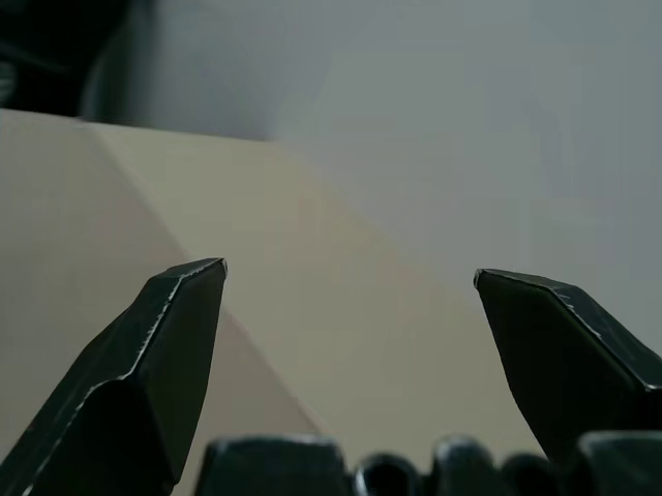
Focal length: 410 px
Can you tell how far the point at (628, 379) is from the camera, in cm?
Around 6 cm.

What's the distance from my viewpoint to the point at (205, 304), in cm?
Around 9 cm.

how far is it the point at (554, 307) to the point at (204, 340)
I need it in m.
Around 0.07 m.

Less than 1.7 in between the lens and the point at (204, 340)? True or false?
False.

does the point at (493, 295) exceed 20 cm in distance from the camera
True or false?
False.

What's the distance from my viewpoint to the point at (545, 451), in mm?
Around 76 mm.

